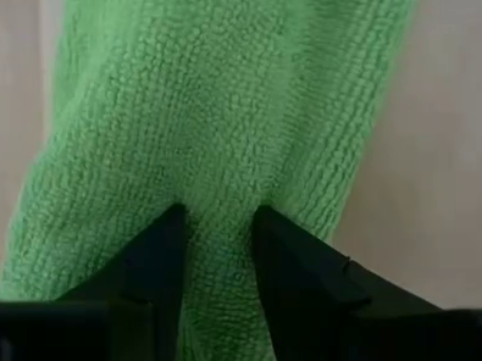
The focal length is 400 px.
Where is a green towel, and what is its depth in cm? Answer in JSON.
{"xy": [230, 40], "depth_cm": 10.1}
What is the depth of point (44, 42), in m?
0.12
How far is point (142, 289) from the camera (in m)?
0.06
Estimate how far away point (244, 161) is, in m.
0.10
